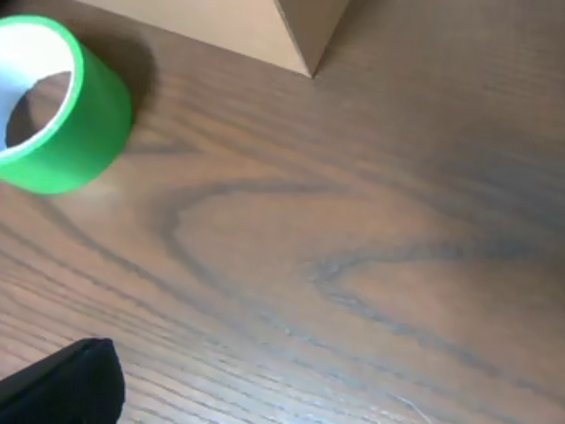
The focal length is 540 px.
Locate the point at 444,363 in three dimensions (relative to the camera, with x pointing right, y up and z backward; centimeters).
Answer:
(7.9, -7.4, -25.7)

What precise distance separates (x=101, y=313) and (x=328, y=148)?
0.496 feet

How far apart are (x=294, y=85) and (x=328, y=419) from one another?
0.183m

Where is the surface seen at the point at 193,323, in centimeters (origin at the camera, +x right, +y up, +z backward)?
(-4.5, -5.8, -29.6)

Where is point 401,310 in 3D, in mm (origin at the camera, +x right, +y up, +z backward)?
(61, -50, -268)

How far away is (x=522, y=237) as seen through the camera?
26.1 cm

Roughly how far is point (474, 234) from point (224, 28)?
178 millimetres

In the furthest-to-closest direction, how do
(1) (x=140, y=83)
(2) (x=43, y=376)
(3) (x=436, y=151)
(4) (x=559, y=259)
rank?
(1) (x=140, y=83), (3) (x=436, y=151), (4) (x=559, y=259), (2) (x=43, y=376)

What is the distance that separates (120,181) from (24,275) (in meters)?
0.073

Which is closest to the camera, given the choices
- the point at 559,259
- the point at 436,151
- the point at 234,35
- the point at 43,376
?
the point at 43,376

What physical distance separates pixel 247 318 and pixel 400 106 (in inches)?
5.59

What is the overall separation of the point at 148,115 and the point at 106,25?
0.246 feet

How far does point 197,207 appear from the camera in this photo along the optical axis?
312mm

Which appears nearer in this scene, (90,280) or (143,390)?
(143,390)

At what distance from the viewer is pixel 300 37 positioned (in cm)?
28.1

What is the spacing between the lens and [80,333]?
0.312 metres

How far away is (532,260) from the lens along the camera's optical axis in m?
0.257

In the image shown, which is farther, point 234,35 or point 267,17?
point 234,35

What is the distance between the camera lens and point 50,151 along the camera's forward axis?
29.7 cm

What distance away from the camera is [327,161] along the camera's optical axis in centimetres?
29.9

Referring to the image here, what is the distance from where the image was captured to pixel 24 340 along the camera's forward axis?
0.319 meters

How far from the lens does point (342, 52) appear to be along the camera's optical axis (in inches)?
12.39

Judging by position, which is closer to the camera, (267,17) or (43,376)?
(43,376)
